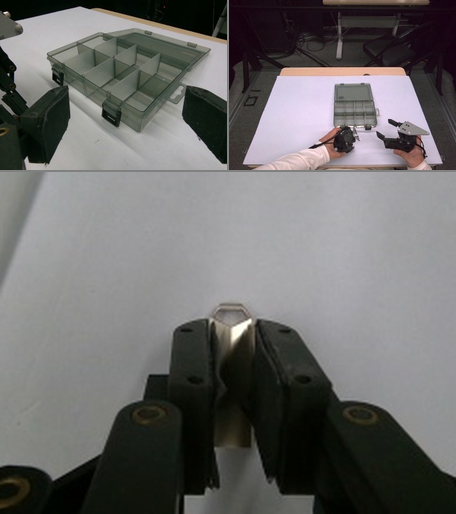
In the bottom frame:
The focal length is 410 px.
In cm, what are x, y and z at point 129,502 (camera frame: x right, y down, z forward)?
(-1.1, 1.8, 4.5)

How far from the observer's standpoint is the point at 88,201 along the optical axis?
0.114m

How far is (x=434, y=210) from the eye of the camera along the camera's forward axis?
0.397 feet

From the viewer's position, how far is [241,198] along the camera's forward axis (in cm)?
11.7

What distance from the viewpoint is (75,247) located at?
11.2 cm

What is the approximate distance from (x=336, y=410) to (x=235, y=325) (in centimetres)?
4.1

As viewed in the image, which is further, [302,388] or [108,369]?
[108,369]

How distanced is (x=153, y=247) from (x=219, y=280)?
0.021 metres

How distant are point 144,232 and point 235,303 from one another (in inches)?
1.29

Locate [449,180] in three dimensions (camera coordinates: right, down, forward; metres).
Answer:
(0.064, -0.047, 0.122)

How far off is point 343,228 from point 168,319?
56 millimetres

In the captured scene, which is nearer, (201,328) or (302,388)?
(302,388)

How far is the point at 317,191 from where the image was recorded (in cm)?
11.9

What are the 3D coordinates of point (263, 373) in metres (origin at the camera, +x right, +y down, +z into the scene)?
(0.007, 0.006, 0.085)

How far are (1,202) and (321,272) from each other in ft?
0.305

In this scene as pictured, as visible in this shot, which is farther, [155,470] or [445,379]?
[445,379]

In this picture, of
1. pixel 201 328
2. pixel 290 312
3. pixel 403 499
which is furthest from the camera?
pixel 290 312

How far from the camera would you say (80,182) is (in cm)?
11.4

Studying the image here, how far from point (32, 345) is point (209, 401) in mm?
66

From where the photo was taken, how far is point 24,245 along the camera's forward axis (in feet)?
0.365

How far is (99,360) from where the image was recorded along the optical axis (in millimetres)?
110

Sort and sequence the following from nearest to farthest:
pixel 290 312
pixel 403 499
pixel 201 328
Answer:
1. pixel 403 499
2. pixel 201 328
3. pixel 290 312

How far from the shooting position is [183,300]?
0.371ft
